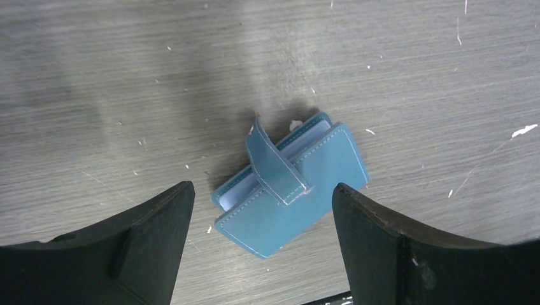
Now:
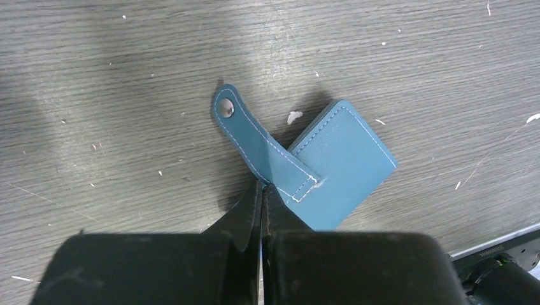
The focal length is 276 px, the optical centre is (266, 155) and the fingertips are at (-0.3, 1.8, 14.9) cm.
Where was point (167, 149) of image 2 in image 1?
[193, 147]
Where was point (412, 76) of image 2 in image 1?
[396, 93]
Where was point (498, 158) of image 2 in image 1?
[489, 169]
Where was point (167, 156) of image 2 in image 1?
[193, 153]
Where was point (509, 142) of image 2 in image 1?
[497, 155]
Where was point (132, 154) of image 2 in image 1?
[167, 150]
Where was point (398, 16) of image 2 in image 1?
[380, 46]
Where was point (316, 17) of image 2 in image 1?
[312, 47]
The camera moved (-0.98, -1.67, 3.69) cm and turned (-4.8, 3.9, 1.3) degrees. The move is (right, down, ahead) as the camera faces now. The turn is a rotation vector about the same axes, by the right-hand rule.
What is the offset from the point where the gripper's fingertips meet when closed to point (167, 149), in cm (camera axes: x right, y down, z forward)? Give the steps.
In image 1: (193, 147)
Lens distortion: small
With the camera's turn undone = (193, 147) rotated by (4.8, -3.9, -1.3) degrees = (172, 125)
Parallax in y = 125 - 149 = -24 px
Pixels from centre = 125 - 155 = -30 px
Depth = (focal length * move down - pixels from centre * move ahead) / parallax = (276 * (-1.67) - (-30) * 3.69) / (-24) = (-460.92 - (-110.7)) / (-24) = -350.22 / (-24) = 14.6 cm
Right of the camera = (x - centre x) * depth / focal length = (167 - 266) * 14.6 / 276 = -5.2 cm
Down from the camera = (y - centre y) * depth / focal length = (149 - 155) * 14.6 / 276 = -0.3 cm
Offset = (right, down, depth) - fingertips = (-5.2, -0.3, 14.6) - (-0.3, 1.8, 14.9) = (-4.9, -2.1, -0.3) cm
Is that point where the fingertips would close? maybe
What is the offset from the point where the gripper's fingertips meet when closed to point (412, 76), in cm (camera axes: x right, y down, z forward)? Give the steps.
In image 1: (396, 93)
Lens distortion: small
With the camera's turn undone = (396, 93) rotated by (4.8, -3.9, -1.3) degrees = (375, 68)
Parallax in x = 375 - 412 = -37 px
Pixels from centre = 375 - 266 = 109 px
Depth = (focal length * move right - pixels from centre * move ahead) / parallax = (276 * (-0.98) - 109 * 3.69) / (-37) = (-270.48 - 402.21) / (-37) = -672.69 / (-37) = 18.2 cm
Right of the camera = (x - centre x) * depth / focal length = (412 - 266) * 18.2 / 276 = 9.6 cm
Down from the camera = (y - centre y) * depth / focal length = (76 - 155) * 18.2 / 276 = -5.2 cm
Offset = (right, down, depth) - fingertips = (9.6, -5.2, 18.2) - (-0.3, 1.8, 14.9) = (9.9, -7.0, 3.3) cm
Is that point where the fingertips would close? no
